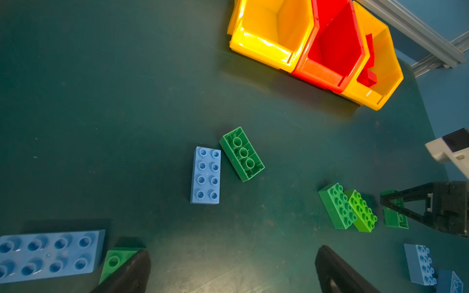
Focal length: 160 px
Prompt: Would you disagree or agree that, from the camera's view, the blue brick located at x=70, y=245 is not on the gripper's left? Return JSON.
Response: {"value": "disagree"}

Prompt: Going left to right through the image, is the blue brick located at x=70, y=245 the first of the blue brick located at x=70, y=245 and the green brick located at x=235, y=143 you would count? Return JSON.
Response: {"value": "yes"}

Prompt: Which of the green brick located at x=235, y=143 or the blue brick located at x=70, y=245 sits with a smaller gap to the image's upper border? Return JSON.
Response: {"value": "the green brick"}

